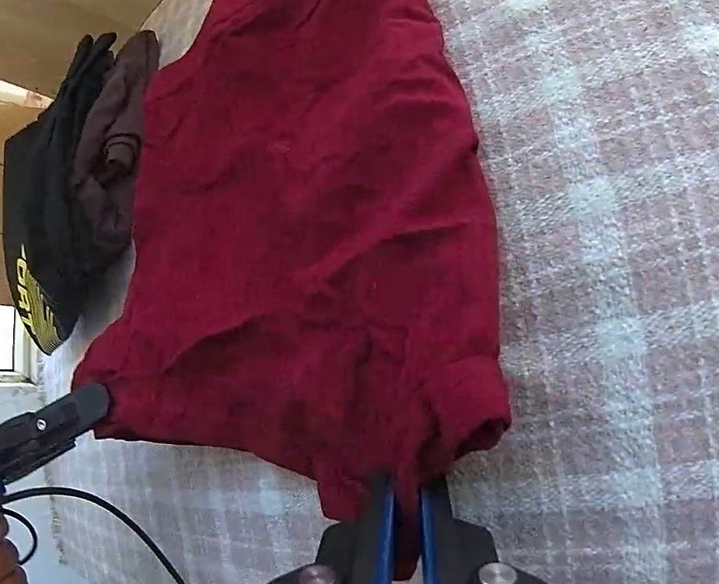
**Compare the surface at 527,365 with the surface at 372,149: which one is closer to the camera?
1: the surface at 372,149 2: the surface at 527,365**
2

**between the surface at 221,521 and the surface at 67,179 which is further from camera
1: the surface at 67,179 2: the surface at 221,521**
1

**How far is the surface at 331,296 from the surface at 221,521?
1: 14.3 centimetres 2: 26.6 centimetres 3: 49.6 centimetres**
1

